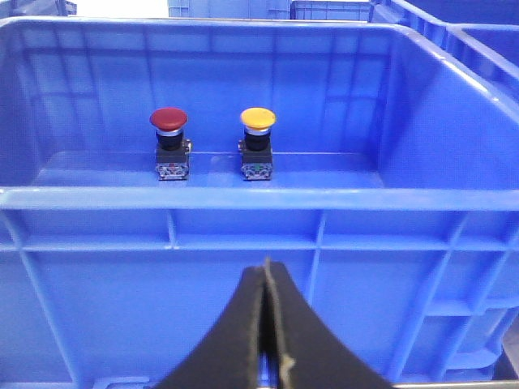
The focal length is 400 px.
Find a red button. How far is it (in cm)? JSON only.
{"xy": [168, 119], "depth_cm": 39.4}
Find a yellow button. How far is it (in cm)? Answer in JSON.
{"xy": [256, 117], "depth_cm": 40.1}
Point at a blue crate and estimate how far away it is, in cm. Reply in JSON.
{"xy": [386, 210], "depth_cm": 17.0}
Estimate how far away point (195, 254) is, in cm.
18.3
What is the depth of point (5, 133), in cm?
37.4
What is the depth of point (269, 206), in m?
0.161
